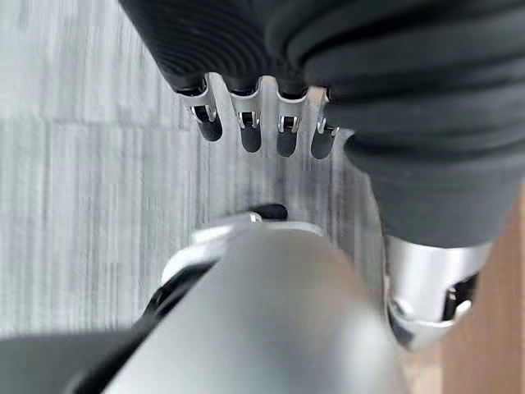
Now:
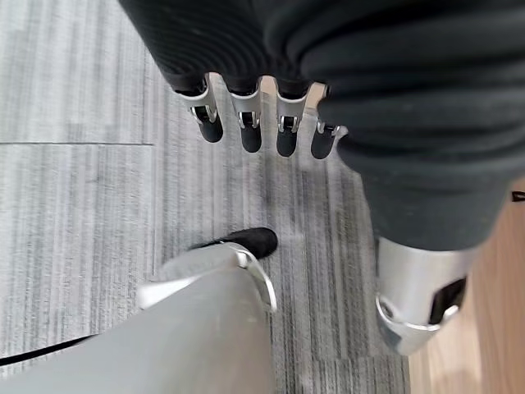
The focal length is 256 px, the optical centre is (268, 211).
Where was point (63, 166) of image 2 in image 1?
[115, 140]
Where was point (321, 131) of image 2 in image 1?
on the gripper
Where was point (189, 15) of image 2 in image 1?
on the gripper
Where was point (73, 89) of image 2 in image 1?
[118, 74]
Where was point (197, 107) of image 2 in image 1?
on the gripper
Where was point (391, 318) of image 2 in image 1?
on the gripper
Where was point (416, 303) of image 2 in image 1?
on the gripper
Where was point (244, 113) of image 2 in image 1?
on the gripper
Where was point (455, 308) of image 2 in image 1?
on the gripper
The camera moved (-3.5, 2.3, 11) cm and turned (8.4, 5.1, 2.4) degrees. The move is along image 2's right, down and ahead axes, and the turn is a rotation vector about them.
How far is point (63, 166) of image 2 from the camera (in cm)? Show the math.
In image 1: (115, 140)
Lens distortion: small
With the camera's turn undone = (115, 140) rotated by (-8.4, -5.1, -2.4) degrees = (85, 183)
Shift in x = 85 - 63 = 22 px
Pixels from centre = 85 - 268 = -183 px
Depth = (focal length * move right - pixels from centre * move ahead) / shift = (256 * (-3.5) - (-183) * 11) / 22 = (-896 - (-2013)) / 22 = 1117 / 22 = 50.8 cm
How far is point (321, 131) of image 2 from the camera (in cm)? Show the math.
In image 1: it moves with the camera, so can't triangulate
Estimated depth ~ 15.4 cm
